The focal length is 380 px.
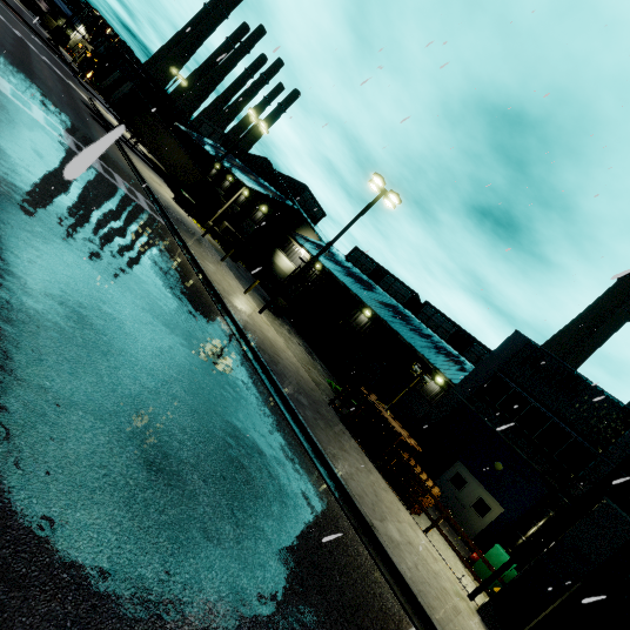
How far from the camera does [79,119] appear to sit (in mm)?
25447

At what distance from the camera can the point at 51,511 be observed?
3.54m

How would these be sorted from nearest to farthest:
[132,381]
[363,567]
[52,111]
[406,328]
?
[132,381], [363,567], [52,111], [406,328]

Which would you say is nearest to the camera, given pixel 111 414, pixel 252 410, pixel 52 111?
pixel 111 414

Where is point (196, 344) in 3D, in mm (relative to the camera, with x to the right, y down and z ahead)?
(-3253, 829, 10238)

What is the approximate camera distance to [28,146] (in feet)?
38.8

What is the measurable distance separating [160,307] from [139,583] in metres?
7.54

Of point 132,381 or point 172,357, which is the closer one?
point 132,381

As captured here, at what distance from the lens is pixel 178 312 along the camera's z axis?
11090mm

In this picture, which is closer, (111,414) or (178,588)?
(178,588)

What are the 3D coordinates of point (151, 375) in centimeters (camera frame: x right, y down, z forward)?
(-310, 115, 702)

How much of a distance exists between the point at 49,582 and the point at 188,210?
31371 millimetres

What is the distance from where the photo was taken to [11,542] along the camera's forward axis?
3082 mm

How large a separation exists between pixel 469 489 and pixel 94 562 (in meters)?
20.2

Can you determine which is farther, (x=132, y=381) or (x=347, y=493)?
(x=347, y=493)

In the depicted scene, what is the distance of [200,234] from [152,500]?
25.4 m

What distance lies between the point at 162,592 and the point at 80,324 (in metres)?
4.49

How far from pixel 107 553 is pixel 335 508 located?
6571mm

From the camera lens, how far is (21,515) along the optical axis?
3.31 meters

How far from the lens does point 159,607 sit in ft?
12.1

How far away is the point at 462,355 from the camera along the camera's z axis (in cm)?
3327

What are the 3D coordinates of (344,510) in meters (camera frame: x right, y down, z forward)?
(0.74, 4.95, 9.43)

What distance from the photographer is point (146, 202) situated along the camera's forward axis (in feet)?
69.9
